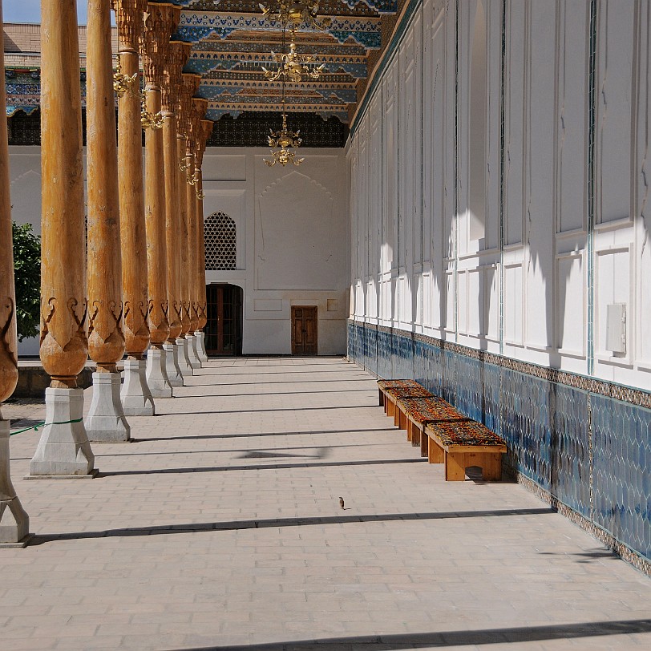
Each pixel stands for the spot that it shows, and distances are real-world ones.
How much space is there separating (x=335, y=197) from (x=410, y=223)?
48.0 ft

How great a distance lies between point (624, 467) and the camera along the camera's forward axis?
16.7 ft

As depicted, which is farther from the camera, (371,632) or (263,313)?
(263,313)

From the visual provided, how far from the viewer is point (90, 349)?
31.1ft

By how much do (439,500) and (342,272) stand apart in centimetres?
2178

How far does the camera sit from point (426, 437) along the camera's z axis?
9000 millimetres

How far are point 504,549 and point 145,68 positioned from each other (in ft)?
36.3

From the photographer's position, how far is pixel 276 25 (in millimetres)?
17594

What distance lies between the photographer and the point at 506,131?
8133mm

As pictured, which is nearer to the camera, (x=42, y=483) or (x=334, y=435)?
(x=42, y=483)

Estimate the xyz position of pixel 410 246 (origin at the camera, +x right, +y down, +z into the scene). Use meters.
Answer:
(1.24, -1.16, 14.09)

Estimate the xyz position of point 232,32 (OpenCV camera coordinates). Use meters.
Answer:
(-1.74, -5.49, 17.97)

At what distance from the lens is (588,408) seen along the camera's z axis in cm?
573

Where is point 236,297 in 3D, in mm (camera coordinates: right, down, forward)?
(-2688, -856, 28812)

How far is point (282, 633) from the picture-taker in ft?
13.1

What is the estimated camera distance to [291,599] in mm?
4488

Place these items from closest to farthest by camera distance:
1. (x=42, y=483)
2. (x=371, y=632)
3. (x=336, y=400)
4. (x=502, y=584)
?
1. (x=371, y=632)
2. (x=502, y=584)
3. (x=42, y=483)
4. (x=336, y=400)

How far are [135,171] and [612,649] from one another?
8.76 metres

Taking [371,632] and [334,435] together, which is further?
[334,435]

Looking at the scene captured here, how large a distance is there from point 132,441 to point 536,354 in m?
4.78

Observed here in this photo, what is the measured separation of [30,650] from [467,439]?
4358 millimetres

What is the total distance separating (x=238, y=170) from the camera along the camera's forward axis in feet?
92.7

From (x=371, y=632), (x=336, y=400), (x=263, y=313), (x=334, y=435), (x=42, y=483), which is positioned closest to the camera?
(x=371, y=632)
